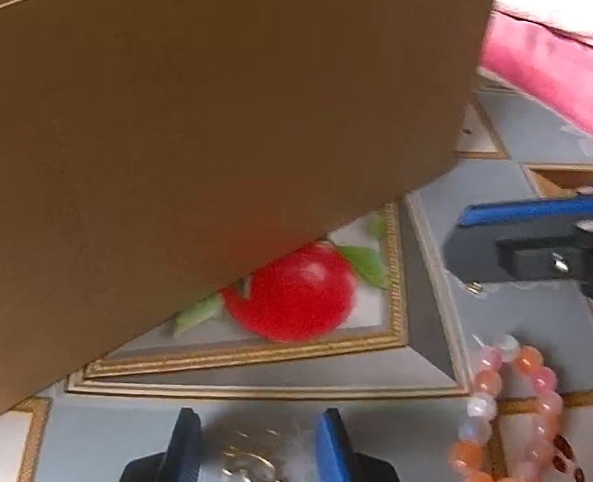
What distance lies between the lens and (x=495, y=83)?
302mm

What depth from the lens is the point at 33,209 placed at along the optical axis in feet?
0.288

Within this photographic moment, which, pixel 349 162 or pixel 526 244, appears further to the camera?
pixel 349 162

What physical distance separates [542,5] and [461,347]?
1.601 feet

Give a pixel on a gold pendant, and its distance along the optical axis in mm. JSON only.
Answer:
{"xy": [253, 466], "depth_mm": 114}

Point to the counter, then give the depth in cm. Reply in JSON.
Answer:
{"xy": [435, 280], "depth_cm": 17.1}

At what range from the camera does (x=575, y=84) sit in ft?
0.993

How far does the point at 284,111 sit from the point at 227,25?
3.4 cm

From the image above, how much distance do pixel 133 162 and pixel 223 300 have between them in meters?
0.071

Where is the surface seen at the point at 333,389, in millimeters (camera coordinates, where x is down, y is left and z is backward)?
(46, -12, -135)

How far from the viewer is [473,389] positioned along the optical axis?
0.134 metres

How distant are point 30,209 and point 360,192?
0.408ft

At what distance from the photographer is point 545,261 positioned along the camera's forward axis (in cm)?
11.2

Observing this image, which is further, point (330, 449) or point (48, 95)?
point (330, 449)

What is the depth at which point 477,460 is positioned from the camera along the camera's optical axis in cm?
11.2

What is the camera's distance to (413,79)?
0.152 metres

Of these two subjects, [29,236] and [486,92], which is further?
[486,92]

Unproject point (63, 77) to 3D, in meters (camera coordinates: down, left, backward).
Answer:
(-0.034, 0.044, -0.075)

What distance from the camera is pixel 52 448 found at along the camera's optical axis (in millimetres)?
111
